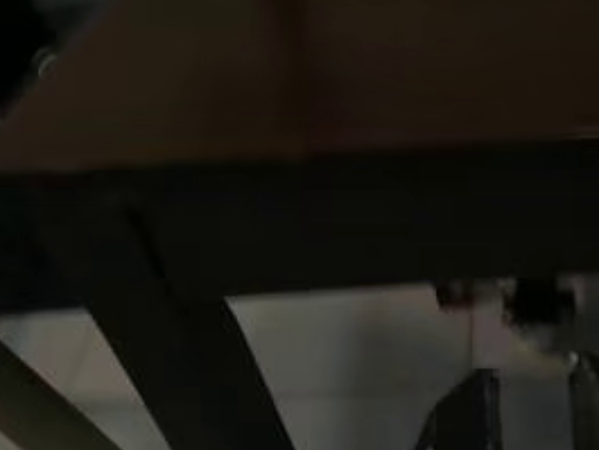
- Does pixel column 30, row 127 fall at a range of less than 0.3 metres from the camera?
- nope
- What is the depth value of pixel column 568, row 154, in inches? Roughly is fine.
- 12 inches
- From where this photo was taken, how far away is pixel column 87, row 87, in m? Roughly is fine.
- 0.41 metres
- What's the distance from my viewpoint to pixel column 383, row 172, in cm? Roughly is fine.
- 33 centimetres
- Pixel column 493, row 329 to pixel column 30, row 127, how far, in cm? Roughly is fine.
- 83 centimetres
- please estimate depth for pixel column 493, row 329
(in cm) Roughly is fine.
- 113 centimetres
